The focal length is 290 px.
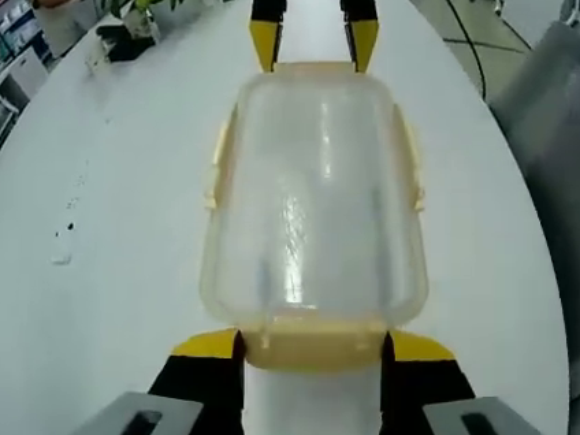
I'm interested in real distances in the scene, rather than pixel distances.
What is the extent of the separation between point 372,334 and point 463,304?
159 mm

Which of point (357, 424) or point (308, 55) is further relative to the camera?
point (308, 55)

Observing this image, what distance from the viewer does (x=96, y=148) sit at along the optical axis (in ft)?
1.27

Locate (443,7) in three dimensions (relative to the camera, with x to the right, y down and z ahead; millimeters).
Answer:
(1443, -2005, 1927)

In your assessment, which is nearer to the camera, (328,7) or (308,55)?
(308,55)

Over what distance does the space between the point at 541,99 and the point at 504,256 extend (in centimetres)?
20.9

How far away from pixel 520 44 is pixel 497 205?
269.8 cm

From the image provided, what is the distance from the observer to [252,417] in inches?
7.80

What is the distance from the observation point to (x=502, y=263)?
219 millimetres

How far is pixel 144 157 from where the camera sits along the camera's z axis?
350 mm

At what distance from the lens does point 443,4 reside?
195.4 centimetres

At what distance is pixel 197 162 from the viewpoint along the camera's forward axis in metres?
0.33

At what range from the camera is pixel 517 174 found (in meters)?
0.26

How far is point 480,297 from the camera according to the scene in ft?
0.69

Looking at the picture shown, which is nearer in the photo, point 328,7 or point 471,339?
point 471,339

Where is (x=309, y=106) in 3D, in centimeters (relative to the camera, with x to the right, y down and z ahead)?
(1.3, -7.4, 18.3)

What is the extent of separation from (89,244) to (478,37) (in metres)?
2.70

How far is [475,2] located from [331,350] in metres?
3.61

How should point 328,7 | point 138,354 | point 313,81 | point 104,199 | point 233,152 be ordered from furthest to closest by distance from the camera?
1. point 328,7
2. point 104,199
3. point 138,354
4. point 313,81
5. point 233,152

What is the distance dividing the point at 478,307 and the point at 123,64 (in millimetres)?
763

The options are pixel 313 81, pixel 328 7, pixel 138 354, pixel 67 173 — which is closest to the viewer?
pixel 313 81

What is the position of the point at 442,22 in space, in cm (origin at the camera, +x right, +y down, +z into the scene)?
(127.2, -164.9, 178.5)

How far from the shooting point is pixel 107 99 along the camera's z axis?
455 mm
